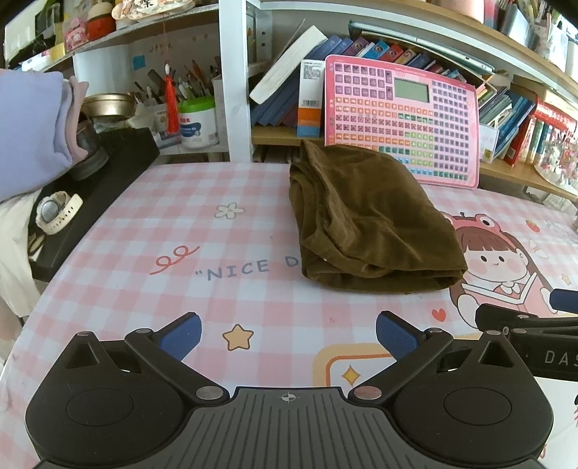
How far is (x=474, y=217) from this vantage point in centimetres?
35.9

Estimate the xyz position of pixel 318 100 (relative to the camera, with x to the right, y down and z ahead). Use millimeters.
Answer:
(49, -251, 403)

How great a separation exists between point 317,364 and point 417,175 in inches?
14.54

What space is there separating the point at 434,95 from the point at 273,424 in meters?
0.524

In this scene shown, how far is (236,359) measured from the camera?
20.0 cm

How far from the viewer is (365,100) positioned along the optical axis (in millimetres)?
382

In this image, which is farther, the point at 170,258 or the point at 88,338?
the point at 170,258

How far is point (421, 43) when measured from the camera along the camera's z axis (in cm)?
32.0

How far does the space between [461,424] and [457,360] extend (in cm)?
3.9

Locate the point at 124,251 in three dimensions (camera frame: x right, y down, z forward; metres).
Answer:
(-0.203, 0.002, 0.289)

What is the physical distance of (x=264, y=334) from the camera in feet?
0.716

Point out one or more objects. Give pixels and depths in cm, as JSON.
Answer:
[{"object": "frog hat", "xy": [482, 223], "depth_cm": 34.8}, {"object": "small grey screen", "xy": [412, 91], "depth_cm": 37.6}, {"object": "folded brown corduroy garment", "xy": [367, 219], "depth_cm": 26.1}]

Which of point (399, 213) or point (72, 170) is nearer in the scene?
point (399, 213)

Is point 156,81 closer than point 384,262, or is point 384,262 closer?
point 384,262

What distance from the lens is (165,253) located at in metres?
0.287

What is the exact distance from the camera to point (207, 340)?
21.1cm

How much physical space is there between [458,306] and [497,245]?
0.162 m

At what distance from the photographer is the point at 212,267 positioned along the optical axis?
273 millimetres
